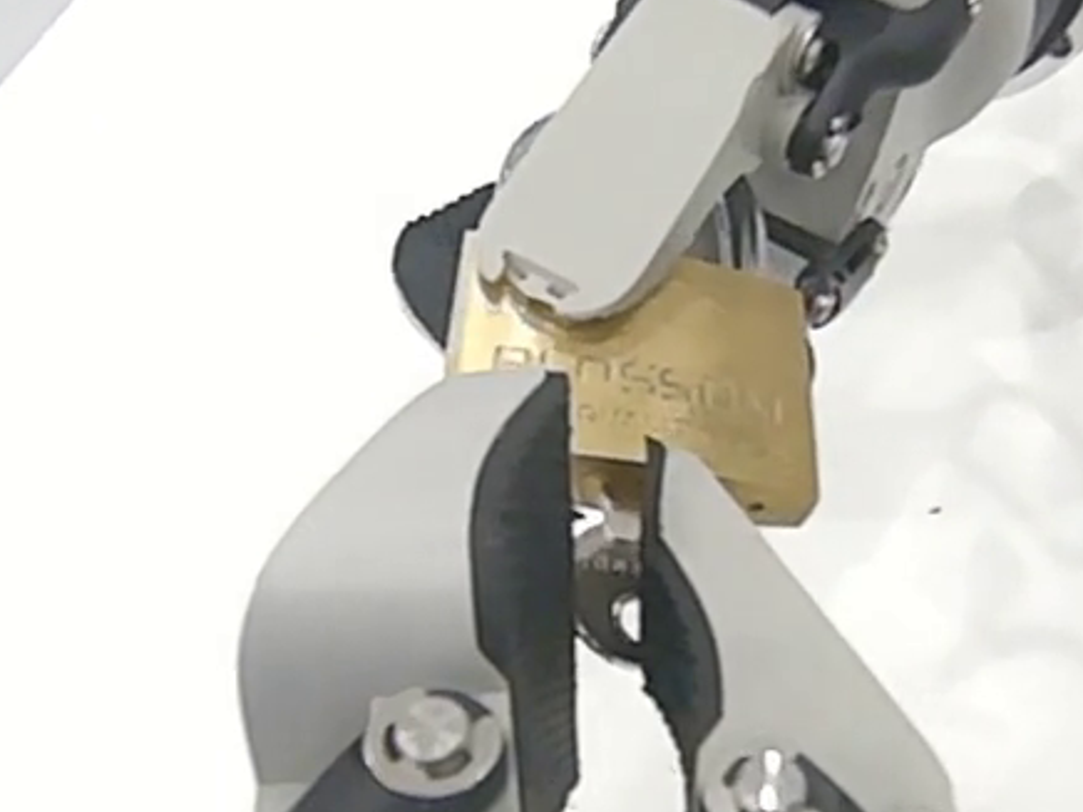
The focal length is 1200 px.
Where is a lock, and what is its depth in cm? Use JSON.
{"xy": [696, 378], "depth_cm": 14.0}
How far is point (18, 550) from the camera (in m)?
0.363
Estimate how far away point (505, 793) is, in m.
0.089
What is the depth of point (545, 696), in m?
0.112
